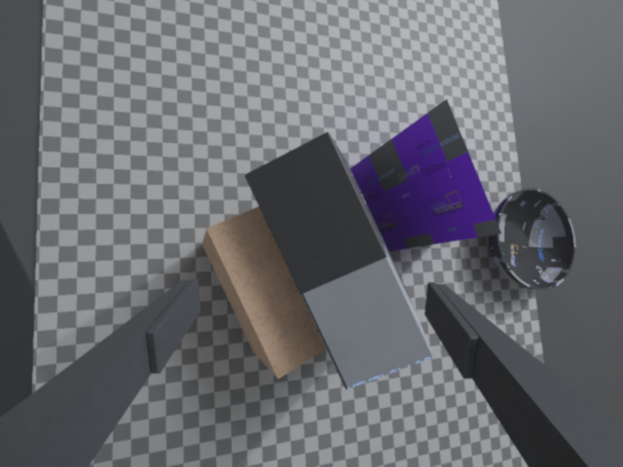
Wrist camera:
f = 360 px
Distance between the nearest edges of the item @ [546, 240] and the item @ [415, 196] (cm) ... 2.0
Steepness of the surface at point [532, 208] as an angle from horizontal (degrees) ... 45
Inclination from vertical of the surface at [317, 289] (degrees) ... 60
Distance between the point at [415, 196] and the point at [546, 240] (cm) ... 17.6
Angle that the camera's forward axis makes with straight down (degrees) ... 20
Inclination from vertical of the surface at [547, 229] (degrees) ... 44
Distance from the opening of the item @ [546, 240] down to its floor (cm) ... 2.5
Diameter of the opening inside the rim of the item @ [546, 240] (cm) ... 7.8
